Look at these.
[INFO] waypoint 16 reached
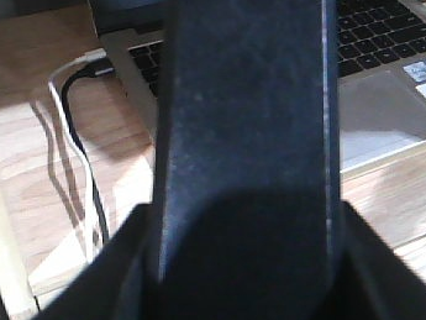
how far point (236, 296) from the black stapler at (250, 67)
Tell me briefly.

~3.7 centimetres

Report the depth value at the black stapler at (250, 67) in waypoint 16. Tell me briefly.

Maybe 10.3 centimetres.

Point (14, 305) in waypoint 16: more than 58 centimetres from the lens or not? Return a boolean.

False

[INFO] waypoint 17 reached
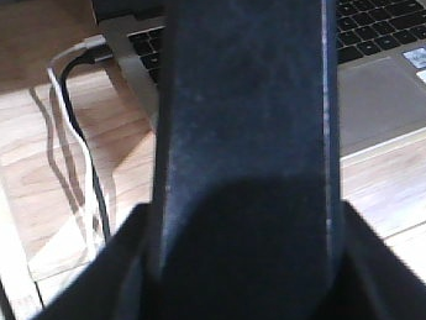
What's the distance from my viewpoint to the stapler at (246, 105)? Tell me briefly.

About 10.2 centimetres from the camera.

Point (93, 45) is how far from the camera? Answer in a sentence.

I'd estimate 52.8 centimetres.

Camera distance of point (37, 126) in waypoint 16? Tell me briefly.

Looks like 48.8 centimetres.

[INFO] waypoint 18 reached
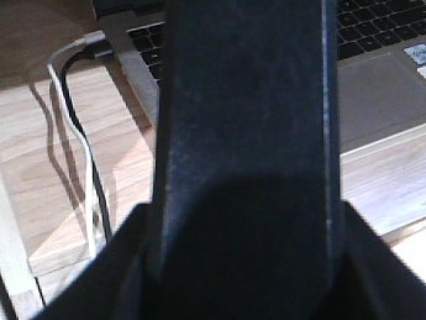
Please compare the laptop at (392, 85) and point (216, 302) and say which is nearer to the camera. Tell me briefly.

Going with point (216, 302).

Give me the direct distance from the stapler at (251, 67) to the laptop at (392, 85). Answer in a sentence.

I'd say 41.1 centimetres.

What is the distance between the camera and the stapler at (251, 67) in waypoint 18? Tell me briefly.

Depth: 10.4 centimetres.

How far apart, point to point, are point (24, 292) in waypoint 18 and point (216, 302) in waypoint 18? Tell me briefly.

Estimated: 33.8 centimetres.

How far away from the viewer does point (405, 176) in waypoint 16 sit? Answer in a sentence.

I'd say 49.9 centimetres.

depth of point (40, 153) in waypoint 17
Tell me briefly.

Roughly 45.7 centimetres.

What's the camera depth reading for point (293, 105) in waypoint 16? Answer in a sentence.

That's 10.2 centimetres.

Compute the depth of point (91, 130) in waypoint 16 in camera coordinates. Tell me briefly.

Looks like 48.4 centimetres.

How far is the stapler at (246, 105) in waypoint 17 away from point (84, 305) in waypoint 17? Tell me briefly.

Around 4.0 centimetres.

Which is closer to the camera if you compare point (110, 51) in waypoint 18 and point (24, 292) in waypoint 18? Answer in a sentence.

It's point (24, 292) in waypoint 18.

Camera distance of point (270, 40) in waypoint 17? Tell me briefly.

About 10.4 centimetres.

